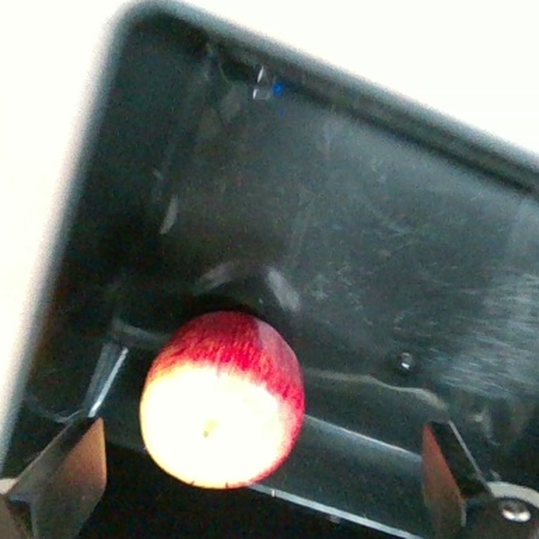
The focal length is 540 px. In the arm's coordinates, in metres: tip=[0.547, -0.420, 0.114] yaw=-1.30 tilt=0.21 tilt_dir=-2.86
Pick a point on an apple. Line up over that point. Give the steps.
Apple: at (224, 396)
Where the gripper would land: (276, 296)
Gap right in the picture ≈ -0.020 m
Gap up in the picture ≈ -0.018 m
Picture right, in the arm's axes = (cos(yaw), sin(yaw)) = (cos(-1.30), sin(-1.30)) = (0.267, -0.964)
Picture up, in the arm's axes = (-sin(yaw), cos(yaw)) = (0.964, 0.267)
Move = gap right × picture right + gap up × picture up = -0.020 × (0.267, -0.964) + (-0.018) × (0.964, 0.267) = (-0.023, 0.014) m
New position = tip + move = (0.547, -0.420) + (-0.023, 0.014) = (0.524, -0.406) m
Distance to move = √((-0.023)² + 0.014²) = 0.027 m
Lined up already (within 0.02 m)? 0.027 ≥ 0.02, so no
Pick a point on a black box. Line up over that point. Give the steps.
Black box: at (405, 252)
Where the gripper would land: (276, 296)
Gap right in the picture ≈ 0.065 m
Gap up in the picture ≈ 0.022 m
Picture right, in the arm's axes = (cos(yaw), sin(yaw)) = (cos(-1.30), sin(-1.30)) = (0.267, -0.964)
Picture up, in the arm's axes = (-sin(yaw), cos(yaw)) = (0.964, 0.267)
Move = gap right × picture right + gap up × picture up = 0.065 × (0.267, -0.964) + 0.022 × (0.964, 0.267) = (0.039, -0.057) m
New position = tip + move = (0.547, -0.420) + (0.039, -0.057) = (0.586, -0.477) m
Distance to move = √(0.039² + (-0.057)²) = 0.069 m
Lined up already (within 0.02 m)? 0.069 ≥ 0.02, so no
